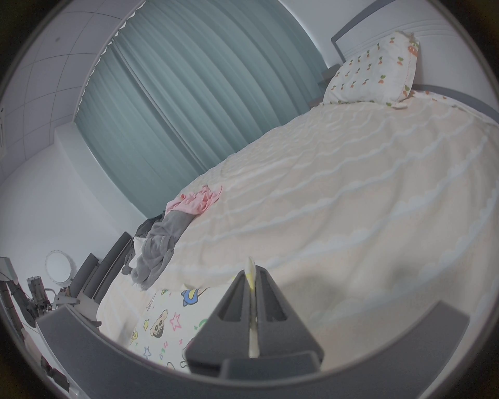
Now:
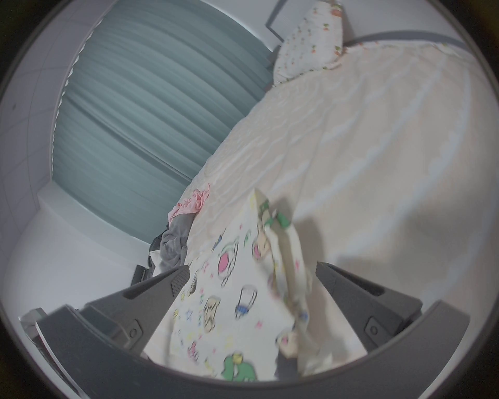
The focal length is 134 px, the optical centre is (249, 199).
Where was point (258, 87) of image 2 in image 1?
[304, 100]
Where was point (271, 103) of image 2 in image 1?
[318, 121]
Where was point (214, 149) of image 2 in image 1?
[239, 148]
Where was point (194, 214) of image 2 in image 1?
[194, 216]
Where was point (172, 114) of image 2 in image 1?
[209, 98]
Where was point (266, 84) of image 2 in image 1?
[312, 99]
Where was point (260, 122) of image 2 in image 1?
[301, 138]
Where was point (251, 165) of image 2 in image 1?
[280, 190]
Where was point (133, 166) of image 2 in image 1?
[154, 136]
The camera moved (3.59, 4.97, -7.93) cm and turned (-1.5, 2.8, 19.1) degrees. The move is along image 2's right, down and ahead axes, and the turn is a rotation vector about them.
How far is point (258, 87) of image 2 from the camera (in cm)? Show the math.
Same point in image 1: (304, 100)
Lens distortion: too large to triangulate
Estimated depth ~ 117.4 cm
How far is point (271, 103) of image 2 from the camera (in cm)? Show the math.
Same point in image 1: (318, 121)
Lens distortion: too large to triangulate
Estimated depth ~ 59.8 cm
